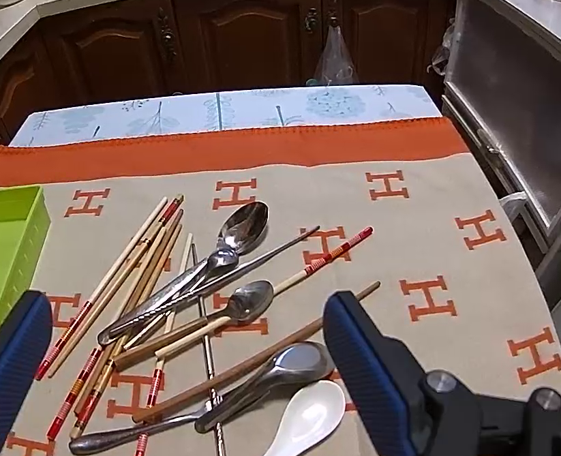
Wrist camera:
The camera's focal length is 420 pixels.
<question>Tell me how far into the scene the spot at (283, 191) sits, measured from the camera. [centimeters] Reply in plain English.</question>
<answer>46.4 cm.</answer>
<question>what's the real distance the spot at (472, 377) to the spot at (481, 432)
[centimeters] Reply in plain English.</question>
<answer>My estimate is 27.9 cm.</answer>
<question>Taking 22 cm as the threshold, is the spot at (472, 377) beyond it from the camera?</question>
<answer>Yep</answer>
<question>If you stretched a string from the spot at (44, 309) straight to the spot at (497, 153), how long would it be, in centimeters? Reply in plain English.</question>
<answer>It's about 96.4 cm.</answer>
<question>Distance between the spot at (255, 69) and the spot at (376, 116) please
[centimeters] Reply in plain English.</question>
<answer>Approximately 56.4 cm.</answer>
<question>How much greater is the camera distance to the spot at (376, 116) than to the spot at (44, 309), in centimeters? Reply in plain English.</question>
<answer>The spot at (376, 116) sits 46.8 cm further back.</answer>
